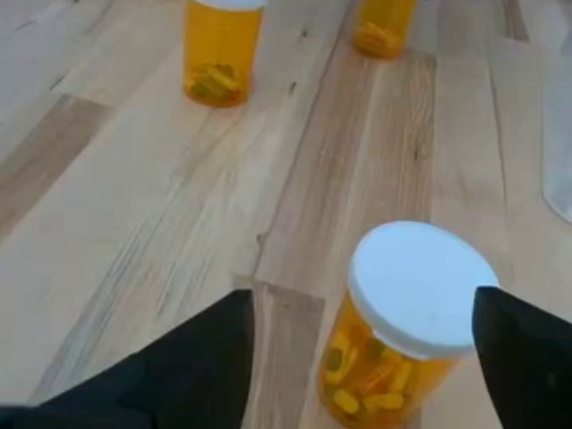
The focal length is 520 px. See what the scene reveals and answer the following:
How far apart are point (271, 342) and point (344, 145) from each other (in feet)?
0.46

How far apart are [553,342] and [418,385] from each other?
0.289ft

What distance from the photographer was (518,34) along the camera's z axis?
47.0 cm

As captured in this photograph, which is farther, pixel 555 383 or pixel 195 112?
pixel 195 112

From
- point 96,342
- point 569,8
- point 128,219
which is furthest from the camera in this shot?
point 569,8

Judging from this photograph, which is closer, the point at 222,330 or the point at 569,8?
the point at 222,330

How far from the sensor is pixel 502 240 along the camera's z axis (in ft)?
0.88

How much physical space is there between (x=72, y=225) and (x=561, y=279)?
0.779 feet

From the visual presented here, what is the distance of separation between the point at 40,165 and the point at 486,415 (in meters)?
0.23

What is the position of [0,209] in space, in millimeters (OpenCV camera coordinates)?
(-122, -2, 230)

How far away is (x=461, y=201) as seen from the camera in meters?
0.29

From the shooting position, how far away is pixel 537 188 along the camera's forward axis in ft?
1.00

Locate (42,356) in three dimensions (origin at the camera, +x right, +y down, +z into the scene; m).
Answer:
(-0.086, 0.050, 0.188)

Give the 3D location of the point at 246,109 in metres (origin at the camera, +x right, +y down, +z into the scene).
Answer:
(-0.023, -0.063, 0.311)

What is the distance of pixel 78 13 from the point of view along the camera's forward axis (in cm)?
35.5

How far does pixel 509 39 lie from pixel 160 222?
1.244 ft

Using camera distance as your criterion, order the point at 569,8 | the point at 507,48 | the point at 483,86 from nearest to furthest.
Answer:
the point at 483,86, the point at 507,48, the point at 569,8

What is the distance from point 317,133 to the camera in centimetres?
30.7

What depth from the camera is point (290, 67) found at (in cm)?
35.4

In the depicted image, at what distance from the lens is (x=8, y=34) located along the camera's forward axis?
0.32 m

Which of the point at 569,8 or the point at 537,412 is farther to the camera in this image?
the point at 569,8

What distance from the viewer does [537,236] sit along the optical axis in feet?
0.90

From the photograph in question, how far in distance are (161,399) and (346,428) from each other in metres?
0.14
